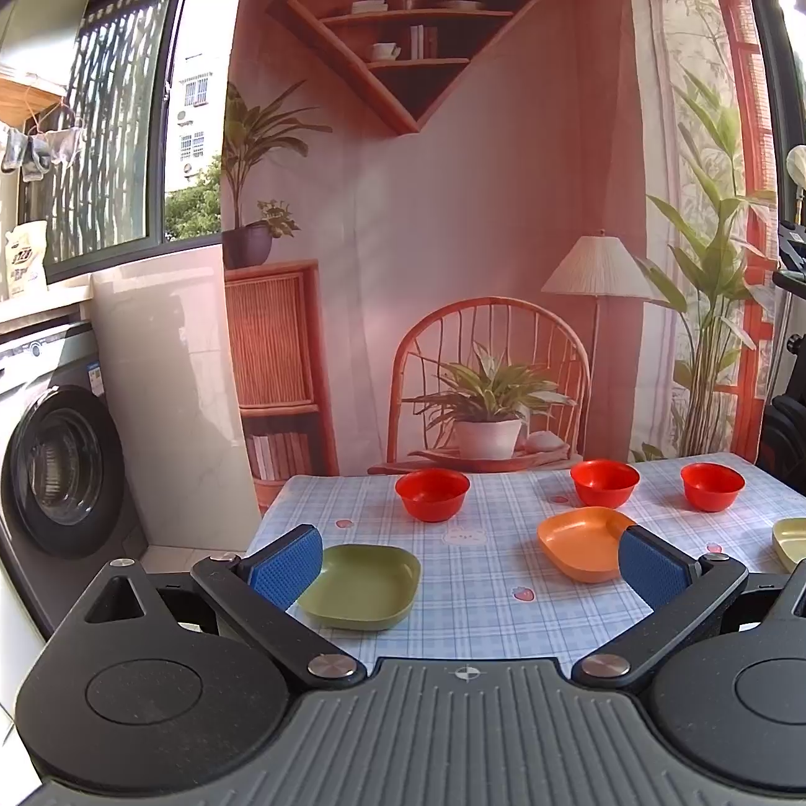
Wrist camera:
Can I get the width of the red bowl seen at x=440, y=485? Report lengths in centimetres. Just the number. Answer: 9.9
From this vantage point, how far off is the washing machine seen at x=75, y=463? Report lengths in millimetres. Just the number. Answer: 1000
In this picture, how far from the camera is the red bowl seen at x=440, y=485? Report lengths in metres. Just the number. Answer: 0.720
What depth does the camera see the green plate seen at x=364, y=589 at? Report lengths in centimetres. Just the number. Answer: 51.1
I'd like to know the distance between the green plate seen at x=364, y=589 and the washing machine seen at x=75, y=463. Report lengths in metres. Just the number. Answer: 1.145
